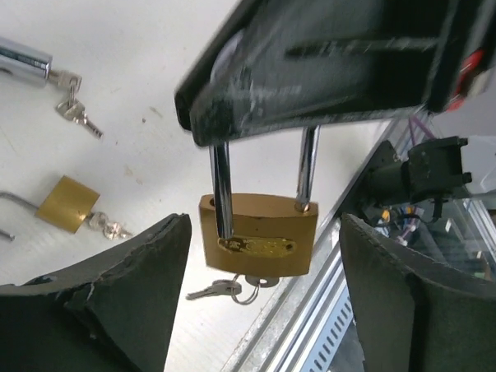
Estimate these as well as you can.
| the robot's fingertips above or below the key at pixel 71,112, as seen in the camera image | Below |
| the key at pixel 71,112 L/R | Left |
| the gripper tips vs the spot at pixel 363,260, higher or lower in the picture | Higher |
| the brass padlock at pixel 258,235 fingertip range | 0.8 centimeters |
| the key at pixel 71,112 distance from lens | 27.2 centimeters |
